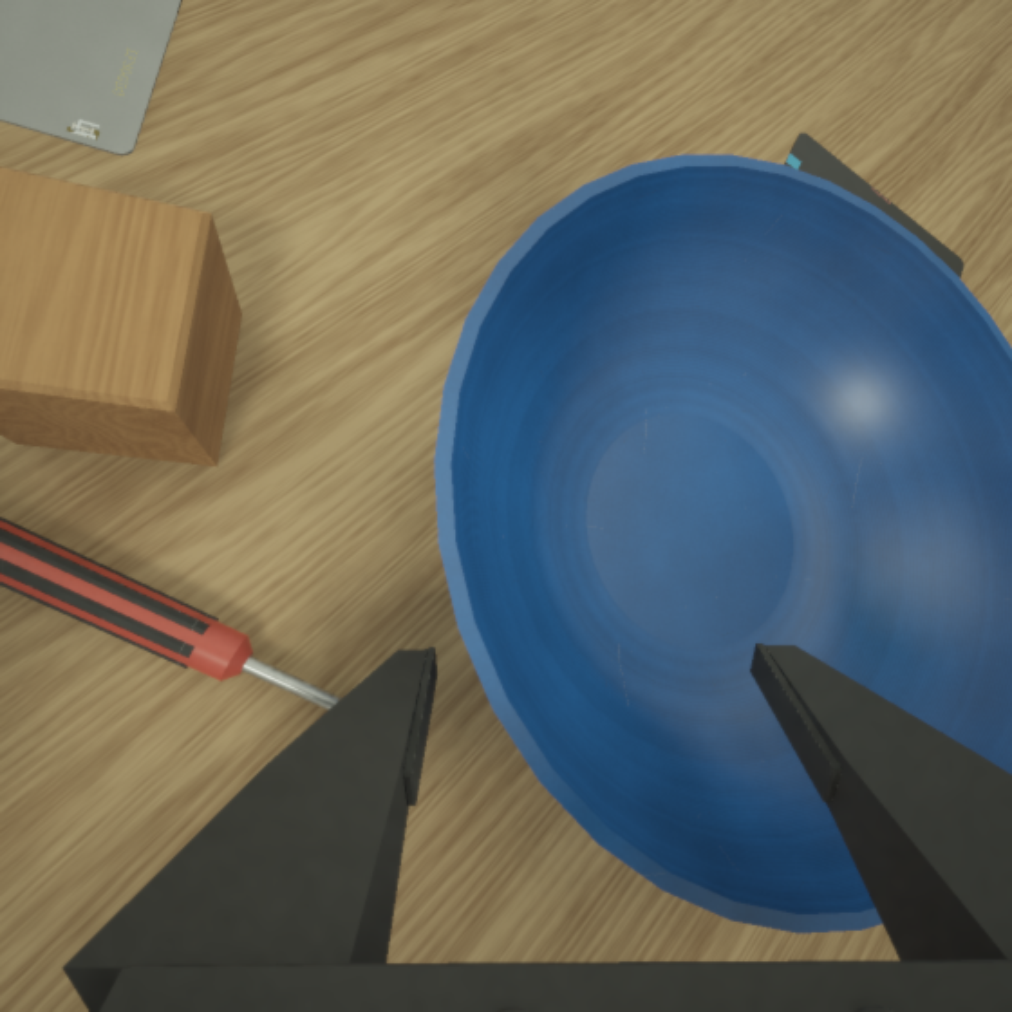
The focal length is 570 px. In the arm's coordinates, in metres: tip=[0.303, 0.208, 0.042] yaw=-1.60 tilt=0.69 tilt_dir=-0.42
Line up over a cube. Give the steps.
Cube: at (112, 322)
Where the gripper would land if lowered straight down: (560, 653)
Error right in the image ≈ -0.090 m
Error up in the image ≈ 0.058 m
Image right, in the arm's axes = (cos(yaw), sin(yaw)) = (cos(-1.60), sin(-1.60)) = (-0.029, -1.000)
Image up, in the arm's axes = (-sin(yaw), cos(yaw)) = (1.000, -0.029)
Move = error right × image right + error up × image up = -0.090 × (-0.029, -1.000) + 0.058 × (1.000, -0.029) = (0.061, 0.088) m
Target = tip + move = (0.303, 0.208) + (0.061, 0.088) = (0.364, 0.296) m
Length of the move = √(0.061² + 0.088²) = 0.107 m
Lined up to begin with (within 0.02 m)? 0.107 ≥ 0.02, so no
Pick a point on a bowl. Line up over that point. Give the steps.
Bowl: at (723, 503)
Where the gripper would land if lowered straight down: (560, 653)
Error right in the image ≈ 0.058 m
Error up in the image ≈ 0.041 m
Image right, in the arm's axes = (cos(yaw), sin(yaw)) = (cos(-1.60), sin(-1.60)) = (-0.029, -1.000)
Image up, in the arm's axes = (-sin(yaw), cos(yaw)) = (1.000, -0.029)
Move = error right × image right + error up × image up = 0.058 × (-0.029, -1.000) + 0.041 × (1.000, -0.029) = (0.039, -0.059) m
Target = tip + move = (0.303, 0.208) + (0.039, -0.059) = (0.342, 0.149) m
Length of the move = √(0.039² + (-0.059)²) = 0.071 m
Lined up to begin with (within 0.02 m)? 0.071 ≥ 0.02, so no
